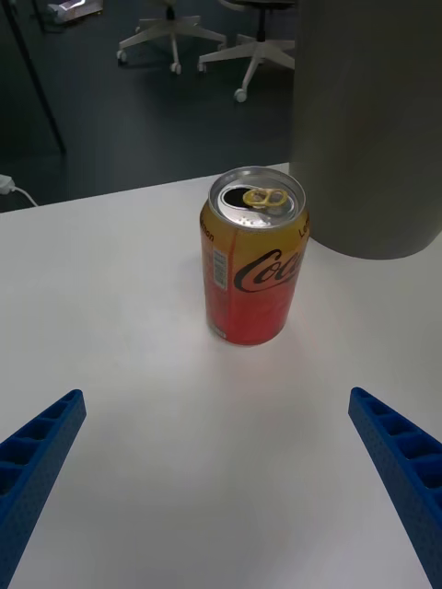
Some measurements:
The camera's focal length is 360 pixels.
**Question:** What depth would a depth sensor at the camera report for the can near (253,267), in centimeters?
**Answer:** 20.2 cm

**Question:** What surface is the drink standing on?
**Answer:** A plain white tabletop

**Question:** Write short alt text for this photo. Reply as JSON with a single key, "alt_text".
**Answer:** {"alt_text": "An opened Coca-Cola can between two blue gripper fingers, with office chairs in the background"}

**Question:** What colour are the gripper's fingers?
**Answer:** Dark blue

